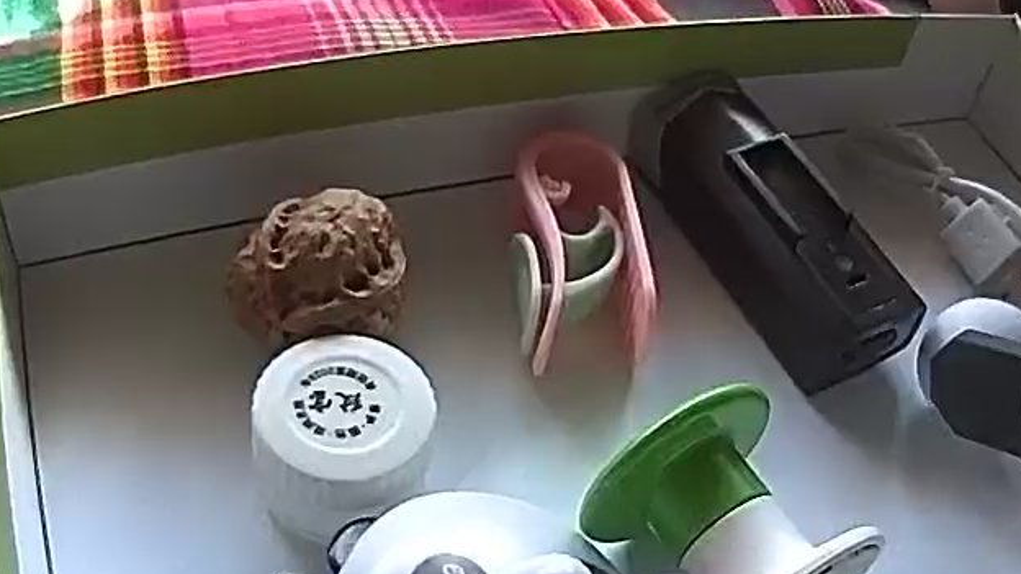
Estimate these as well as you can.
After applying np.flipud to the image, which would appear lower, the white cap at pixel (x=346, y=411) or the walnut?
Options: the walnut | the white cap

the walnut

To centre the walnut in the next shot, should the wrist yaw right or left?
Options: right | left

left

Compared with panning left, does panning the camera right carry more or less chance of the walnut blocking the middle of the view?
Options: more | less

less

